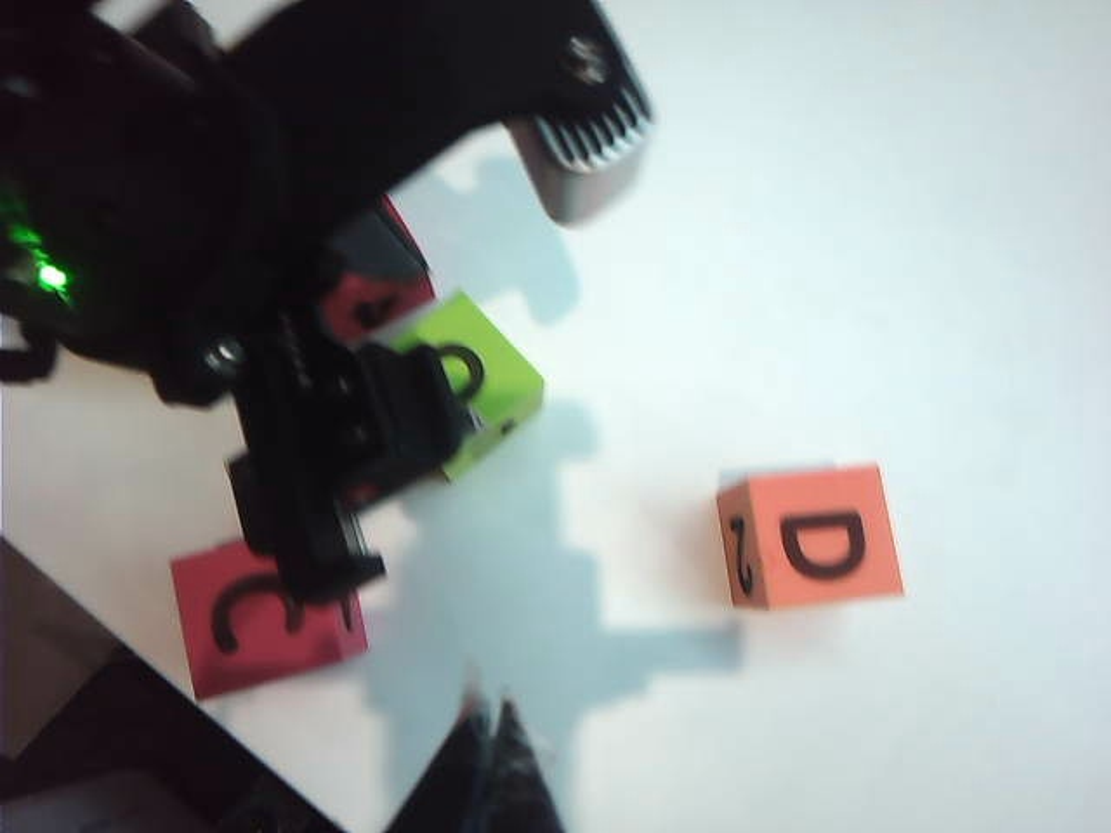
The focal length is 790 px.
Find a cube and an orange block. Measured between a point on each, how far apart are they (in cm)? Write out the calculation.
Cube: at (249, 634), depth ≈ 27.6 cm
Orange block: at (808, 538), depth ≈ 29.3 cm
Offset in the image plane ≈ 20.2 cm
Depth offset = 29.3 - 27.6 = 1.7 cm
Straight-line distance = sqrt(offset in the image plane^2 + depth offset^2) = sqrt(20.2^2 + 1.7^2) = 20.3 cm
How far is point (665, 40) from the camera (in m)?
0.392
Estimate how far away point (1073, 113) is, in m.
0.398
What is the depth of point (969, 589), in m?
0.344
